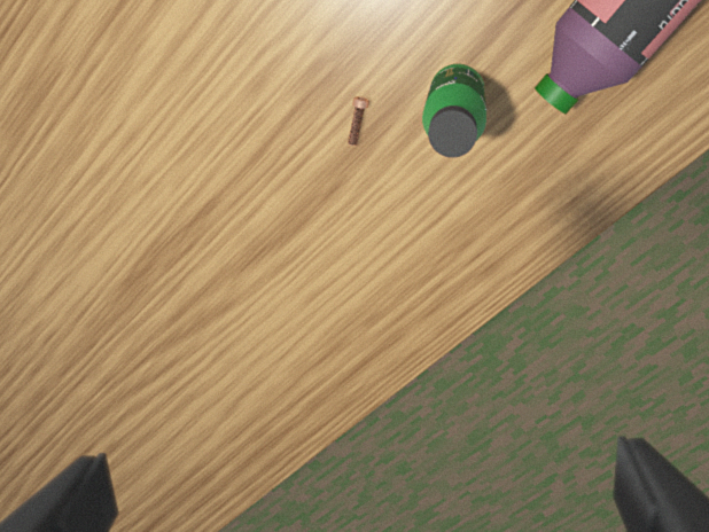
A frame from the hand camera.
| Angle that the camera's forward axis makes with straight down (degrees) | 29 |
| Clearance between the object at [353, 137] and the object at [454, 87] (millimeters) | 47 |
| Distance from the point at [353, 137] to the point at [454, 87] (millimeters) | 122 |
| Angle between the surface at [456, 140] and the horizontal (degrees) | 0 |
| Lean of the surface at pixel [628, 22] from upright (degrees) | 86 |
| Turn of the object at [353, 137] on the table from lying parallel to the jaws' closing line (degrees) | 75 |
